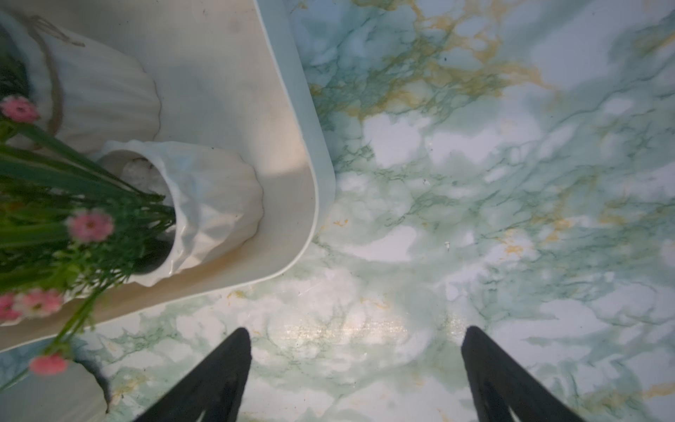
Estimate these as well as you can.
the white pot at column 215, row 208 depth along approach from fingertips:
79 millimeters
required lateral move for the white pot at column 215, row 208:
left
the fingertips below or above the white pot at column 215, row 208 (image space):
below
